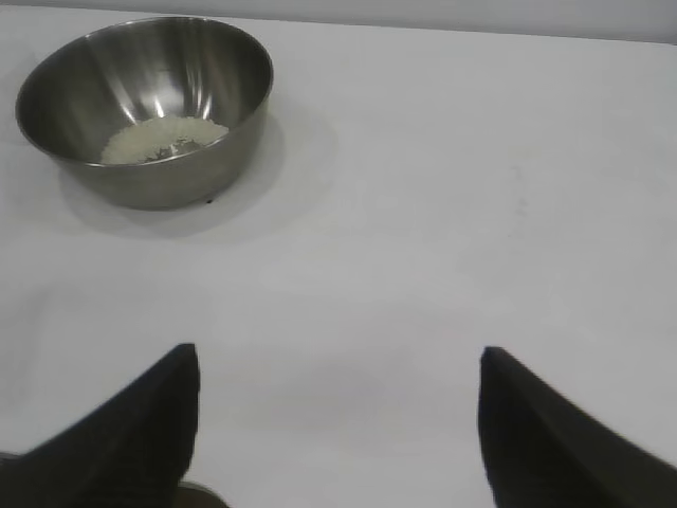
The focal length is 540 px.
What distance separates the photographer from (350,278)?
39.9 centimetres

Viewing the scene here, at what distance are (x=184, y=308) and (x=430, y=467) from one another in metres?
0.19

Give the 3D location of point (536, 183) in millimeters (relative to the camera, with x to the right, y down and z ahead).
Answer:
(166, -50, 465)

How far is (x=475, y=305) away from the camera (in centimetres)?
38.3

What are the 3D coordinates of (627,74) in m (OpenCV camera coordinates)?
(0.298, -0.175, 0.572)

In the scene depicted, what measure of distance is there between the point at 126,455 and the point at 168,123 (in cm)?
46.7

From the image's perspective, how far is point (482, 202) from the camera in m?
0.45

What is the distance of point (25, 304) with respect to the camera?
1.269 feet

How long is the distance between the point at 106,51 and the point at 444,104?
0.32 meters

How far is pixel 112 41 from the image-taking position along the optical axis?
48.0cm

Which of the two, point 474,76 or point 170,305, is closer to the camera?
point 170,305

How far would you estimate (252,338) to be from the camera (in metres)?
0.37

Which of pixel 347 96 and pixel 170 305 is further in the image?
pixel 347 96

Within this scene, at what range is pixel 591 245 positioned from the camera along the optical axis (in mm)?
419

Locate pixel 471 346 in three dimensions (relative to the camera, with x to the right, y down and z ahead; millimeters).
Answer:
(86, 69, 362)

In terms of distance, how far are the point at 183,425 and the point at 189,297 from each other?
0.29 metres

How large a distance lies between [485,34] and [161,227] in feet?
1.41

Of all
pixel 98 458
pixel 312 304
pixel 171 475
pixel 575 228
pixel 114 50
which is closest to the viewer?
pixel 98 458

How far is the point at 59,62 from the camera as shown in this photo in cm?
45.5

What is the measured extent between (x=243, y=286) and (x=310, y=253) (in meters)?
0.06

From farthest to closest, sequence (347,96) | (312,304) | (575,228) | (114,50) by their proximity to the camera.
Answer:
(347,96) → (114,50) → (575,228) → (312,304)

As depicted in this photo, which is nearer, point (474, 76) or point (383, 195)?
point (383, 195)

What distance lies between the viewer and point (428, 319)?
37.6 cm
